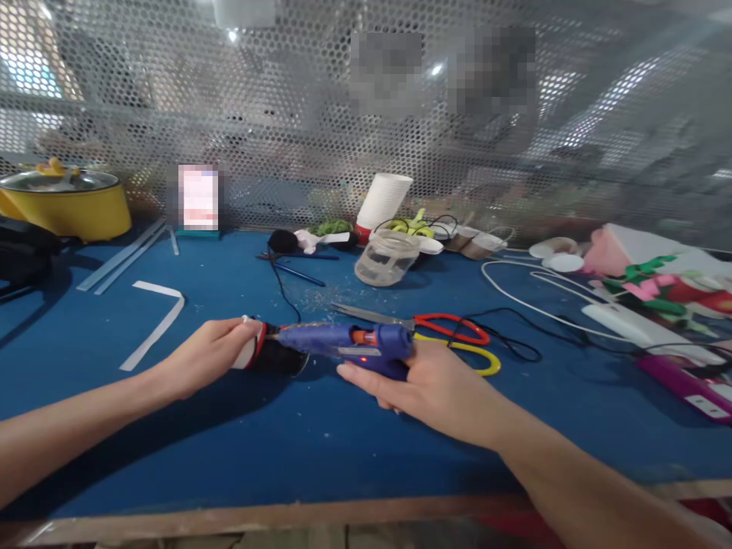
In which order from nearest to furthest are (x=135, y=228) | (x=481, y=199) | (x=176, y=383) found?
(x=176, y=383) < (x=135, y=228) < (x=481, y=199)

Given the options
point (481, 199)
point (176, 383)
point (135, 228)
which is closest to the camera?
point (176, 383)

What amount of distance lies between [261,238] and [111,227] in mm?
288

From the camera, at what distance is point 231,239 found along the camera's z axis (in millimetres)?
479

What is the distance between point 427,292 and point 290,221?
1.209 ft

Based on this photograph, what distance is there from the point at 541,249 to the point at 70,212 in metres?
1.05

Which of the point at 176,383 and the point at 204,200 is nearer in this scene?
the point at 176,383

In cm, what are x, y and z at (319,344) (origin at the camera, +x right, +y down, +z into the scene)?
(-3.4, 6.9, 18.0)

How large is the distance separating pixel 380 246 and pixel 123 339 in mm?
396

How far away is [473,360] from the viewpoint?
0.38 meters

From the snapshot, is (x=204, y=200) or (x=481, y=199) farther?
(x=481, y=199)

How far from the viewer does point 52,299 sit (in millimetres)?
219

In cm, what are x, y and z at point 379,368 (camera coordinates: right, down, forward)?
(0.8, 8.7, 18.3)

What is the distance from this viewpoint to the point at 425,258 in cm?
64.6

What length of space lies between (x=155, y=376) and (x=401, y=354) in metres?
0.17

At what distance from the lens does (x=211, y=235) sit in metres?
0.45

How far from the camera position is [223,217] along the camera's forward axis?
0.49 metres

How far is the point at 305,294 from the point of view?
393mm

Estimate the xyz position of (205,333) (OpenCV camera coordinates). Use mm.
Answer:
(-133, 67, 177)

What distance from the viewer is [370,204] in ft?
1.77

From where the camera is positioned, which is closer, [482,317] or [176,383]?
[176,383]

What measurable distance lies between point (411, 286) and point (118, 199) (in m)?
0.58

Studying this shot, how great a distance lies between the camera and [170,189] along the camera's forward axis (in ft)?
1.37
